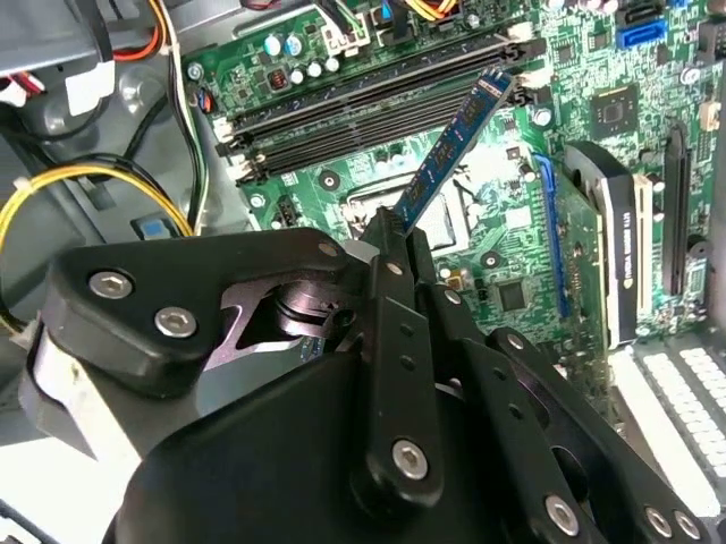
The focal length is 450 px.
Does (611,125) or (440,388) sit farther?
(611,125)

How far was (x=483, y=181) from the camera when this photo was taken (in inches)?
9.58

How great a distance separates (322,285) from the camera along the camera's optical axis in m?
0.113

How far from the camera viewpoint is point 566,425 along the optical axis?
0.101m

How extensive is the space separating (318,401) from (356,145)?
17.8 cm

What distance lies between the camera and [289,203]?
0.828ft

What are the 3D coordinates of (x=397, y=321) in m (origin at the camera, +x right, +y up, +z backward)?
(0.008, -0.011, -0.097)

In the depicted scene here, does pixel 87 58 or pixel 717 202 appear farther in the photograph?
pixel 717 202

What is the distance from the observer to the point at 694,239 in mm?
250

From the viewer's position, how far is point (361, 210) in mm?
253

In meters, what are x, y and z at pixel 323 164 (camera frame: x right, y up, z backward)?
(-0.021, 0.056, -0.244)

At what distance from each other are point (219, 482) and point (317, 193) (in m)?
0.208

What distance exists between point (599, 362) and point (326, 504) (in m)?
0.203

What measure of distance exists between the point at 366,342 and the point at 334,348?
1.02 inches

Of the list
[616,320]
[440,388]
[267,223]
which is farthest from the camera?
[267,223]

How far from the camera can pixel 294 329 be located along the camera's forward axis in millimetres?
114

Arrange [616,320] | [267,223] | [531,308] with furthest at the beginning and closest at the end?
1. [531,308]
2. [267,223]
3. [616,320]

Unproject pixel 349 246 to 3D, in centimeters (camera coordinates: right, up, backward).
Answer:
(-0.4, 0.7, -13.8)

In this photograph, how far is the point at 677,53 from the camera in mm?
203

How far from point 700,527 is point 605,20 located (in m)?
0.201

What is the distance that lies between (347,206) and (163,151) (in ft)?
0.363

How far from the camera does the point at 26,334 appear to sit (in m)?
0.215

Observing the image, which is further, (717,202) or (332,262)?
(717,202)
